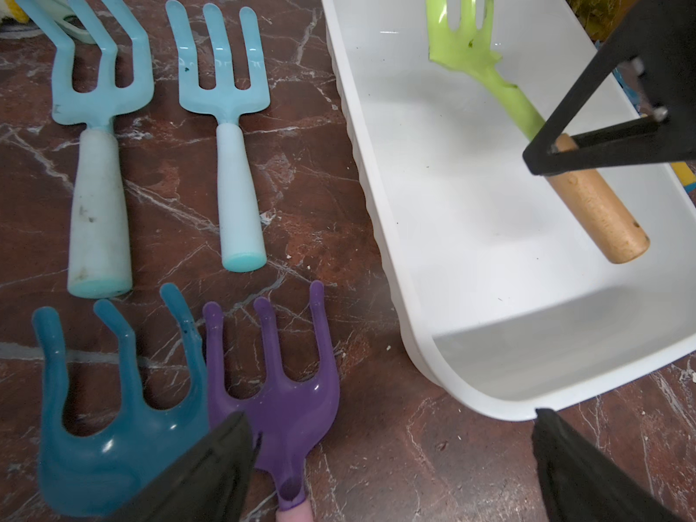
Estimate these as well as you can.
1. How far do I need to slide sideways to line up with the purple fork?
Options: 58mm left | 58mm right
58mm left
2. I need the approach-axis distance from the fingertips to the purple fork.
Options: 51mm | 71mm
51mm
